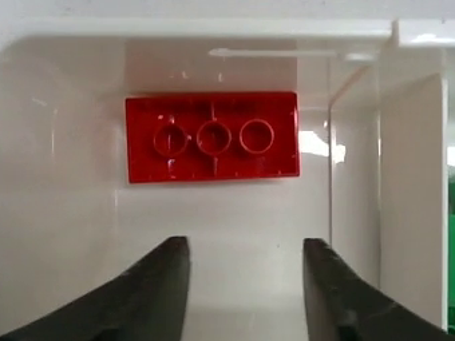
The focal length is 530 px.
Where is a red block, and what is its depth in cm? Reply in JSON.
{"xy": [188, 137], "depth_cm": 19.4}
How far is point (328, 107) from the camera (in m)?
0.22
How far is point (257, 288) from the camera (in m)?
0.22
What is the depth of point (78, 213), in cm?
17.8
